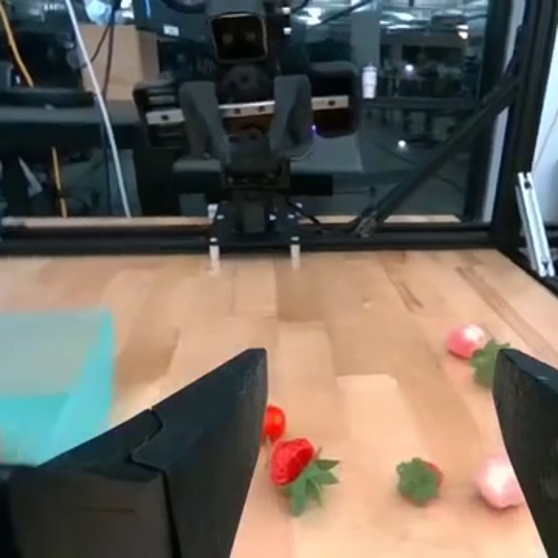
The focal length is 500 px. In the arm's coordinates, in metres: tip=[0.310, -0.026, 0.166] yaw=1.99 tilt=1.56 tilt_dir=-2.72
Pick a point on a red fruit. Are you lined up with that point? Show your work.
Red fruit: at (293, 451)
Where the gripper would land, going straight down: below the picture
Error right in the picture ≈ -0.032 m
Error up in the picture ≈ 0.147 m
Picture right, in the arm's axes = (cos(yaw), sin(yaw)) = (cos(1.99), sin(1.99)) = (-0.407, 0.913)
Picture up, in the arm's axes = (-sin(yaw), cos(yaw)) = (-0.913, -0.407)
Move = error right · picture right + error up · picture up = -0.032 · (-0.407, 0.913) + 0.147 · (-0.913, -0.407) = (-0.121, -0.089) m
Target = tip + move = (0.310, -0.026) + (-0.121, -0.089) = (0.189, -0.115) m
Length of the move = √((-0.121)² + (-0.089)²) = 0.150 m
Lined up (within 0.02 m)? 0.150 ≥ 0.02, so no
